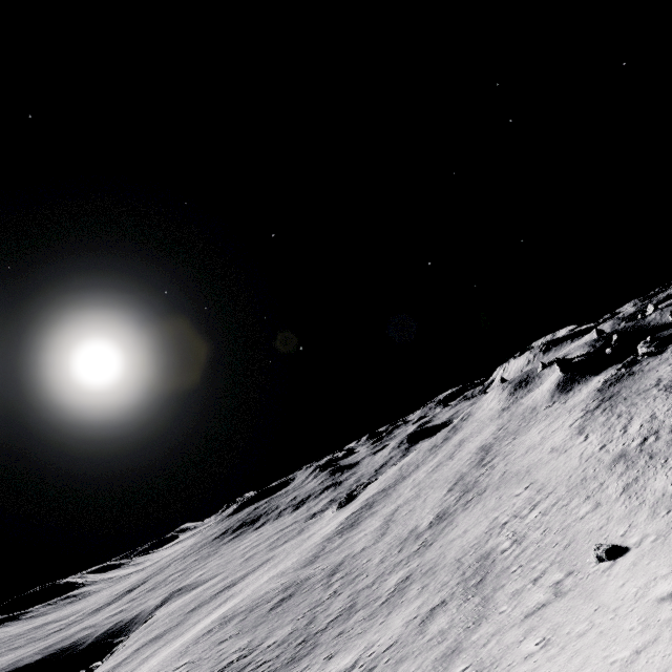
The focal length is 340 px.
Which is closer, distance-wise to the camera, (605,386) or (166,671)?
(166,671)

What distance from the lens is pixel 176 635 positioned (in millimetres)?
63125

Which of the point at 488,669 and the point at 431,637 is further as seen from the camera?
the point at 431,637

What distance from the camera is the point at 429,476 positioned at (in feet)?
223

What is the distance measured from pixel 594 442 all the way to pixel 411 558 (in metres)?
21.2

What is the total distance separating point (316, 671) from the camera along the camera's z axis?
2380 cm

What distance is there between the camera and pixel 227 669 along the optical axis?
1217 inches

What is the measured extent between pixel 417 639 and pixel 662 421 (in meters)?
24.6

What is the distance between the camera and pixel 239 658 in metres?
31.9

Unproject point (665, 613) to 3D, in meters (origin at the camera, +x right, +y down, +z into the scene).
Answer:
(10.89, 9.19, 11.12)

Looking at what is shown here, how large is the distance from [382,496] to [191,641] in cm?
4614

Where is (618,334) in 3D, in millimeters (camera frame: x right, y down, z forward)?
(63585, -354, 75500)

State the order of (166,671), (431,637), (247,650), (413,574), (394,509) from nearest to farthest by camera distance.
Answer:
(431,637) < (413,574) < (247,650) < (166,671) < (394,509)

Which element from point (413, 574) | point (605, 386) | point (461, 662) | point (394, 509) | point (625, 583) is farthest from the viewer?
point (394, 509)

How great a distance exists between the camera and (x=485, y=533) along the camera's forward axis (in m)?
29.5

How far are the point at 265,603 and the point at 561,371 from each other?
2498 inches

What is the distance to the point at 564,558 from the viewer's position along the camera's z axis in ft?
62.7

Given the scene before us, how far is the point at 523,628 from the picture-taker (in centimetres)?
1535

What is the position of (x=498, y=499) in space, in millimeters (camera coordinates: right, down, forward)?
(16687, 16795, 34562)

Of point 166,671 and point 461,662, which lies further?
point 166,671

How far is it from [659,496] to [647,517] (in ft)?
5.99

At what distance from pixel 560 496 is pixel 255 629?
35040mm

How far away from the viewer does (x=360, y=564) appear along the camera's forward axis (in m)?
41.2
